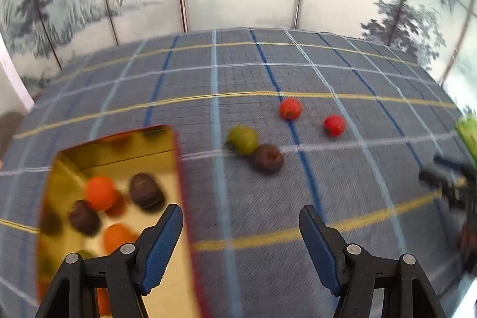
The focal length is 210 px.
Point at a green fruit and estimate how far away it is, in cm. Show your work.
Pixel: (243, 139)
Endpoints: (229, 131), (256, 149)
Size in the image = √((256 - 229)² + (149 - 131)²) = 32 px
Real size ≈ 3.7 cm
Distance from the camera = focal length × real size / size in the image = 210 × 3.7 / 32 = 24.3 cm
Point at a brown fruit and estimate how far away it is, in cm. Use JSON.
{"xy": [268, 158], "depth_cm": 22.7}
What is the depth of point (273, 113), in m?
0.298
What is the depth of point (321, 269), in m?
0.073
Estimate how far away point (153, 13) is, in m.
0.738
